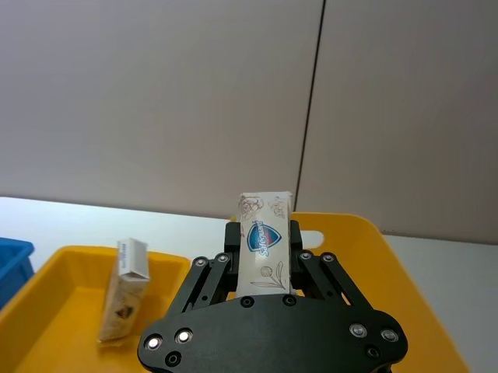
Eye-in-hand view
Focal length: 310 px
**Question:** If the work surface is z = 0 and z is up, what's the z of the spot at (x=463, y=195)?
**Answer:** 4.5 in

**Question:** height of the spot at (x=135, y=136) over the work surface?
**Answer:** 5.9 in

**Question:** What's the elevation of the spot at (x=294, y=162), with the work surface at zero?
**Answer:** 5.2 in

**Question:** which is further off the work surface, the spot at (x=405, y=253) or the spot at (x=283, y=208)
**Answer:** the spot at (x=283, y=208)

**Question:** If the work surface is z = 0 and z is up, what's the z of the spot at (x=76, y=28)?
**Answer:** 12.4 in

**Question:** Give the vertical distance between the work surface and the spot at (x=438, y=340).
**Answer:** 4.6 in

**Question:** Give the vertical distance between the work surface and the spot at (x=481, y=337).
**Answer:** 0.0 in

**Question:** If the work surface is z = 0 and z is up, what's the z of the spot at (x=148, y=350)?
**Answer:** 10.9 in

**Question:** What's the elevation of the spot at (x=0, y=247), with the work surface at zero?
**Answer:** 2.6 in

